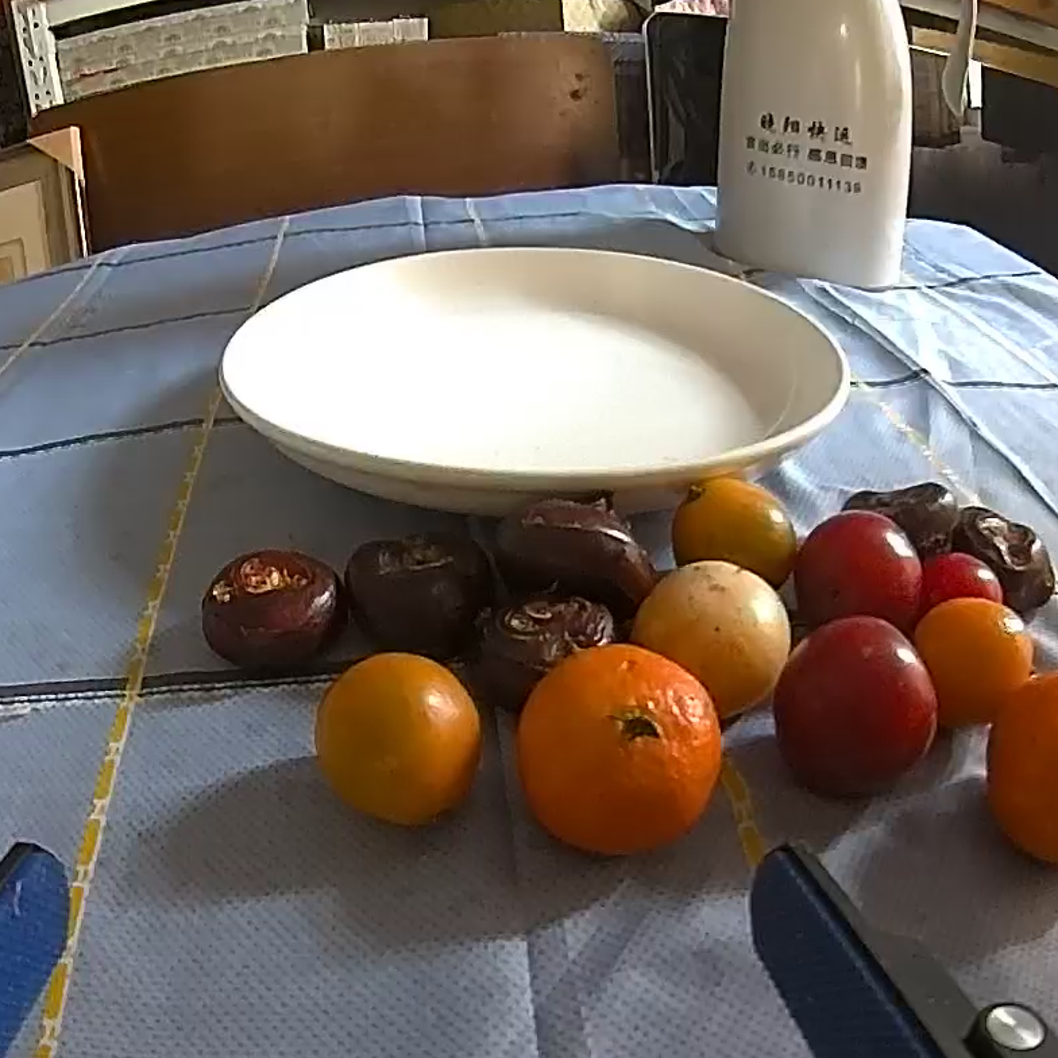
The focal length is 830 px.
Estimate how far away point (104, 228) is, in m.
1.105
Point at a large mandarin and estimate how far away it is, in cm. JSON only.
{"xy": [620, 748], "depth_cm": 15.6}
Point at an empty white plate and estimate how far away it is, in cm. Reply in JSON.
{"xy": [284, 381], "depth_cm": 33.6}
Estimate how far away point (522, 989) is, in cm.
15.2
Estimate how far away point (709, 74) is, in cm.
98.1
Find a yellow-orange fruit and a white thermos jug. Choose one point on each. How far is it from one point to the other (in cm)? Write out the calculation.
Yellow-orange fruit: at (398, 738), depth ≈ 17.0 cm
White thermos jug: at (817, 84), depth ≈ 39.1 cm
Difference in the image plane ≈ 44.1 cm
Depth difference = 39.1 - 17.0 = 22.1 cm
Straight-line distance = sqrt(difference in the image plane^2 + depth difference^2) = sqrt(44.1^2 + 22.1^2) = 49.3 cm
